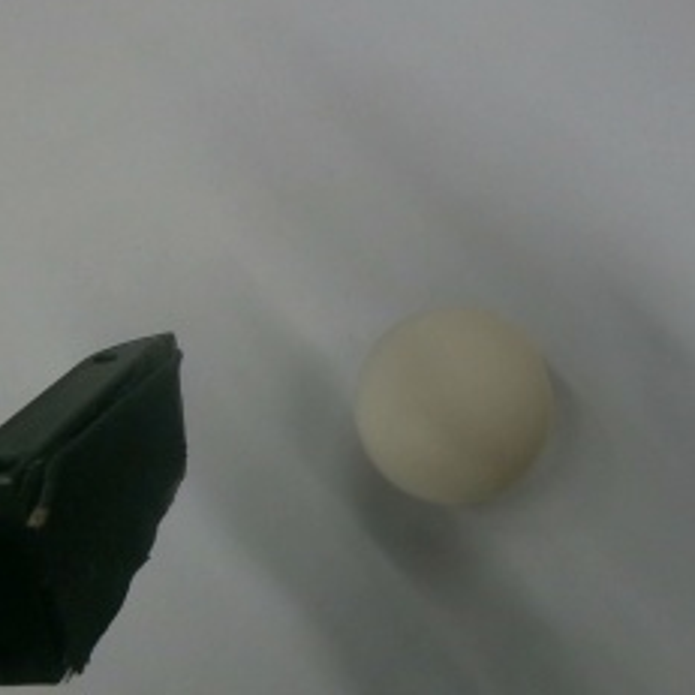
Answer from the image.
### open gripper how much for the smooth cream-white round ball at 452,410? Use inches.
Probably around 1.5 in.

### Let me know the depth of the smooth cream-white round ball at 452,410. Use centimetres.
The camera is 12.0 cm from the smooth cream-white round ball at 452,410.

